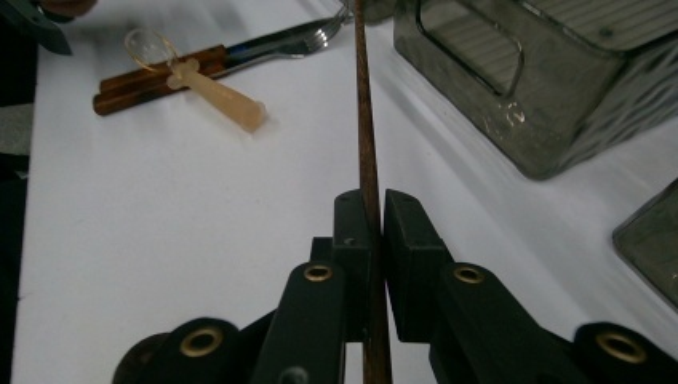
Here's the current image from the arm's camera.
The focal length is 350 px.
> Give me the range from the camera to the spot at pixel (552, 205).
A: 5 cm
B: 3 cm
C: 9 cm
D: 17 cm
D
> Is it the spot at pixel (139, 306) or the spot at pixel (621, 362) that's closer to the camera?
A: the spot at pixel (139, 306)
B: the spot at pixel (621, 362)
B
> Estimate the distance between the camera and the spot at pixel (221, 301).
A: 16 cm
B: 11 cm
A
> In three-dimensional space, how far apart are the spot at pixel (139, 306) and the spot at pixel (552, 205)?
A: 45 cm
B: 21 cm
B
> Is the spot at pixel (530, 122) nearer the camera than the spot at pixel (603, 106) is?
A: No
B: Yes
A
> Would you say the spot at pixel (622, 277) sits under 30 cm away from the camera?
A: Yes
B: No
A
